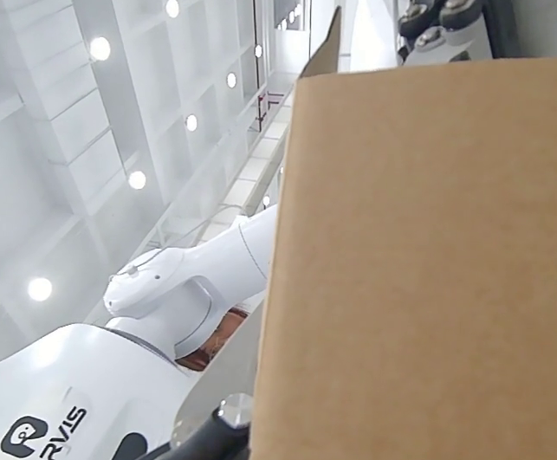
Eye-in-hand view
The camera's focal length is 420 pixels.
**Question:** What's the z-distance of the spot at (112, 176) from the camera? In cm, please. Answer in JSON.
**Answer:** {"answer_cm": 529.0}

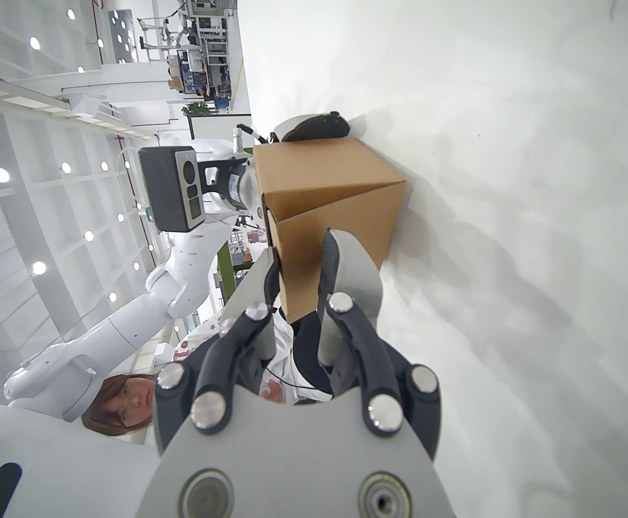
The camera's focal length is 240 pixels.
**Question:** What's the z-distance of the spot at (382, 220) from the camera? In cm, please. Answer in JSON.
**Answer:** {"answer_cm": 14.1}

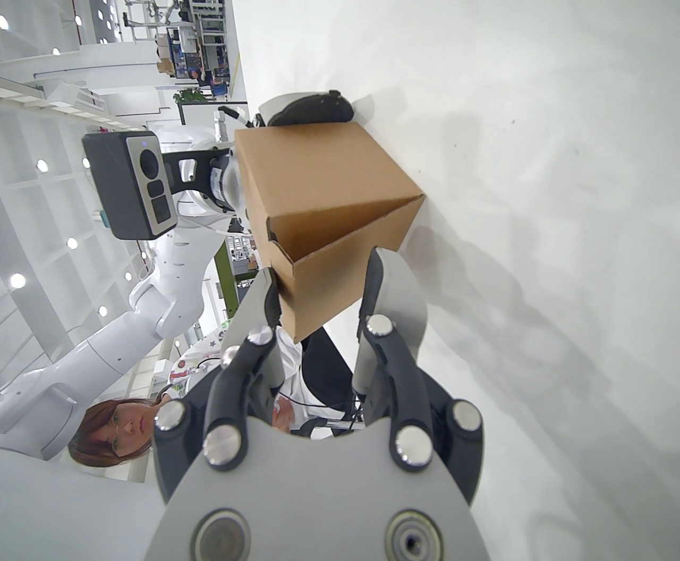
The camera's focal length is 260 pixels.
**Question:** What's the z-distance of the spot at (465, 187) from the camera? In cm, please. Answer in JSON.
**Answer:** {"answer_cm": 10.2}

